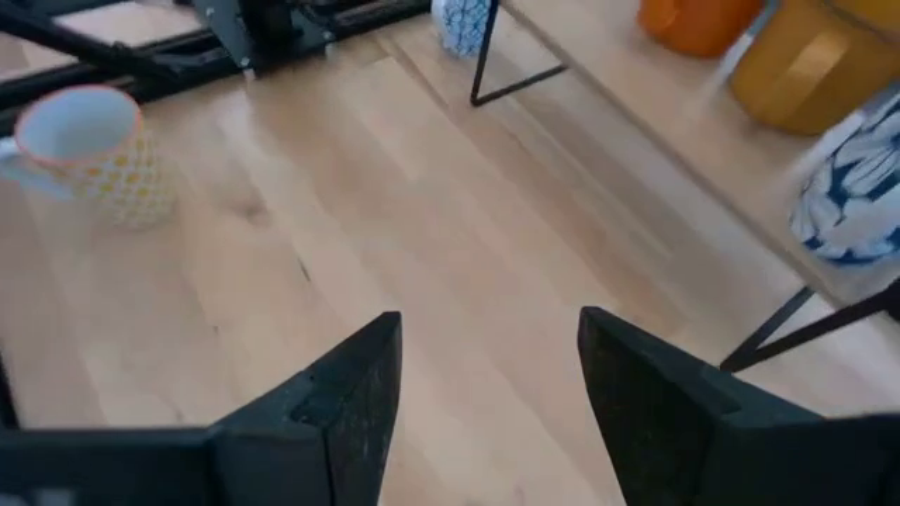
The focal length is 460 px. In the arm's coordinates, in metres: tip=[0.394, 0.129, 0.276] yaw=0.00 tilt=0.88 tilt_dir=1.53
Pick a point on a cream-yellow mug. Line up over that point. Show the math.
Cream-yellow mug: pixel (79, 153)
Spot straight below the gripper: (447, 459)
Offset right in the image ≈ -0.300 m
Offset up in the image ≈ 0.208 m
Image right, in the arm's axes = (cos(yaw), sin(yaw)) = (cos(0.00), sin(0.00)) = (1.000, 0.000)
Image up, in the arm's axes = (-sin(yaw), cos(yaw)) = (0.000, 1.000)
Move = offset right × image right + offset up × image up = -0.300 × (1.000, 0.000) + 0.208 × (0.000, 1.000) = (-0.300, 0.208) m
New position = tip + move = (0.394, 0.129) + (-0.300, 0.208) = (0.094, 0.337) m
Distance to move = √((-0.300)² + 0.208²) = 0.365 m
Lined up before moving (within 0.02 m)? 0.365 ≥ 0.02, so no
